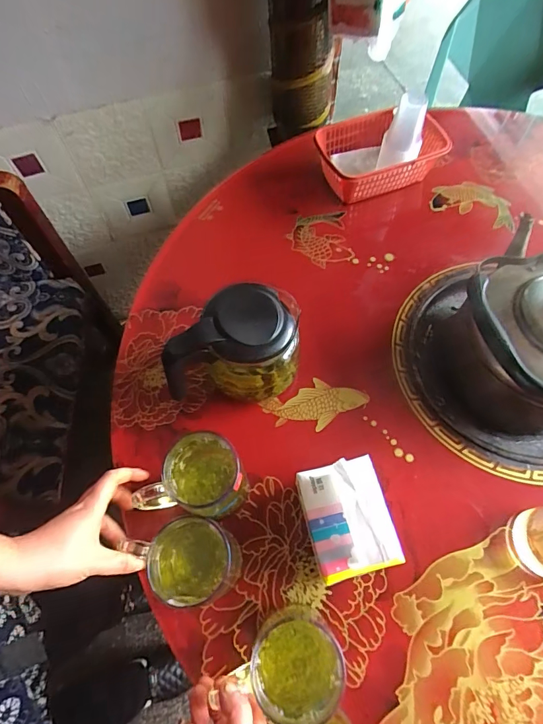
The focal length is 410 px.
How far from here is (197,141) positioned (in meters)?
0.98

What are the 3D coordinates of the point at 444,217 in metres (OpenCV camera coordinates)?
(0.332, -0.279, 0.790)

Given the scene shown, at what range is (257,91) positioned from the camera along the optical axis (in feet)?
3.11

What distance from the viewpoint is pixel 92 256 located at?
45.23 inches

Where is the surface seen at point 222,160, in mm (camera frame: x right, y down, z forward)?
(-122, -504, 1029)

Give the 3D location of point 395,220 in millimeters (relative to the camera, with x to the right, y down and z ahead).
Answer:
(254, -291, 844)

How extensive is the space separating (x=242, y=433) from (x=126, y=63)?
82.3cm

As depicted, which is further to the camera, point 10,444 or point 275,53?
point 275,53

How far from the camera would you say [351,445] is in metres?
0.56

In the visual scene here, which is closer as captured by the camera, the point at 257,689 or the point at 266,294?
the point at 257,689

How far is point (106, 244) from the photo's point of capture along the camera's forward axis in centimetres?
112.7

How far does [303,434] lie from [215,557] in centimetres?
19.6

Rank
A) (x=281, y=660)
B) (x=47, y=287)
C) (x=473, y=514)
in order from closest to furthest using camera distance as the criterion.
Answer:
(x=281, y=660) < (x=473, y=514) < (x=47, y=287)

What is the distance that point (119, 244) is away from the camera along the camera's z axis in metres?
1.14

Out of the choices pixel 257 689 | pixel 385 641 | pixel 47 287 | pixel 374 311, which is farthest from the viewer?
pixel 47 287

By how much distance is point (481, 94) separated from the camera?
1.52m

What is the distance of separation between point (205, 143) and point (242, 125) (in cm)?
12.1

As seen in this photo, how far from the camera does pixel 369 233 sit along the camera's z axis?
0.85 meters

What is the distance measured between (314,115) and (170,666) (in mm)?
1317

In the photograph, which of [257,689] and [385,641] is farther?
[385,641]

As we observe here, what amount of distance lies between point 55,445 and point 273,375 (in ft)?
1.71

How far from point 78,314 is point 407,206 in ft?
2.46

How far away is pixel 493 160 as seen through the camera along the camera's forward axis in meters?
0.86
